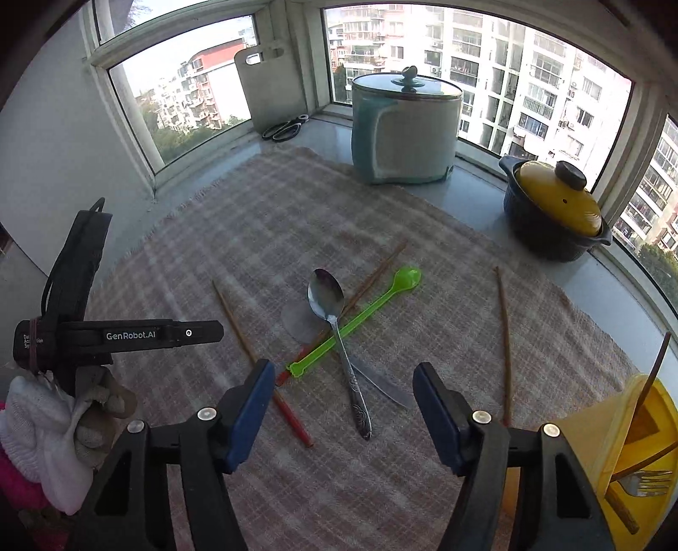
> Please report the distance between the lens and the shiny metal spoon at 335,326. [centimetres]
About 24.3 centimetres
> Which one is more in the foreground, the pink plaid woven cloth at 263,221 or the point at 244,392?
The point at 244,392
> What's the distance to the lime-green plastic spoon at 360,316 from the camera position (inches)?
About 9.9 inches
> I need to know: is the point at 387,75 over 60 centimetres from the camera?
No
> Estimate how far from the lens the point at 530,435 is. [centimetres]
About 6.4 centimetres
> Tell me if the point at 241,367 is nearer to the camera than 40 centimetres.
Yes
